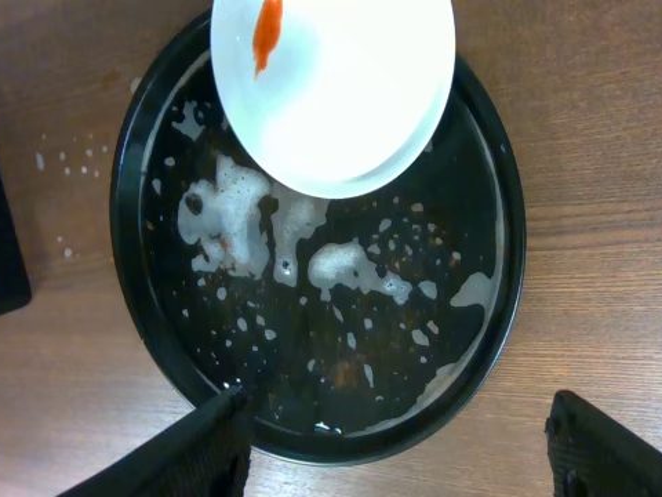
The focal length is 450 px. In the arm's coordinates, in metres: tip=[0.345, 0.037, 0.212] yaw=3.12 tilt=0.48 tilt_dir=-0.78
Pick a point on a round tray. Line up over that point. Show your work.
Round tray: at (513, 236)
Going straight down, the gripper lands at: (510, 272)
Error right in the picture ~ 0.001 m
Error up in the picture ~ 0.023 m
Picture right, in the arm's axes = (cos(yaw), sin(yaw)) = (cos(3.12), sin(3.12)) = (-1.000, 0.022)
Picture up, in the arm's axes = (-sin(yaw), cos(yaw)) = (-0.022, -1.000)
Move = error right * picture right + error up * picture up = 0.001 * (-1.000, 0.022) + 0.023 * (-0.022, -1.000) = (-0.002, -0.023) m
Goal = tip + move = (0.345, 0.037) + (-0.002, -0.023) = (0.343, 0.014) m
Length of the move = sqrt((-0.002)**2 + (-0.023)**2) = 0.023 m
Already lined up (within 0.02 m)? 0.023 >= 0.02, so no
